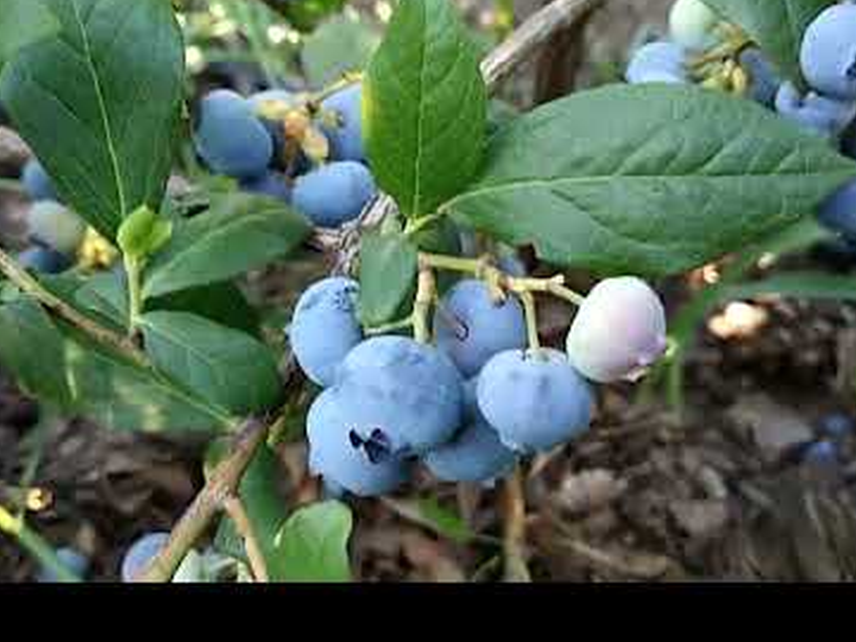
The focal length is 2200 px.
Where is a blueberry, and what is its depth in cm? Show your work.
Position in the image: (400, 393)
Endpoints: (345, 357), (455, 429)
Size in the image = sqrt((455 - 345)^2 + (429 - 357)^2) = 131 px
Physical size: about 1.5 cm
Depth = focal length * physical size / size in the image = 2200 * 1.5 / 131 = 25.2 cm
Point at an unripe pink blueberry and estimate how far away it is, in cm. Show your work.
Position in the image: (617, 331)
Endpoints: (590, 379), (645, 284)
Size in the image = sqrt((645 - 590)^2 + (379 - 284)^2) = 110 px
Physical size: about 1.3 cm
Depth = focal length * physical size / size in the image = 2200 * 1.3 / 110 = 26.0 cm
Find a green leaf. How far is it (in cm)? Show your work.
Position in the image: (647, 179)
Endpoints: (443, 208), (852, 165)
Size in the image = sqrt((852 - 443)^2 + (208 - 165)^2) = 411 px
Physical size: about 5.2 cm
Depth = focal length * physical size / size in the image = 2200 * 5.2 / 411 = 27.8 cm
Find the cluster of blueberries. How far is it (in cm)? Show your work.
Position in the image: (460, 381)
Endpoints: (307, 414), (664, 343)
Size in the image = sqrt((664 - 307)^2 + (414 - 343)^2) = 364 px
Physical size: about 4.4 cm
Depth = focal length * physical size / size in the image = 2200 * 4.4 / 364 = 26.6 cm
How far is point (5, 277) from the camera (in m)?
0.295
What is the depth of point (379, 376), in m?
0.259
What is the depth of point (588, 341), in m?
0.262
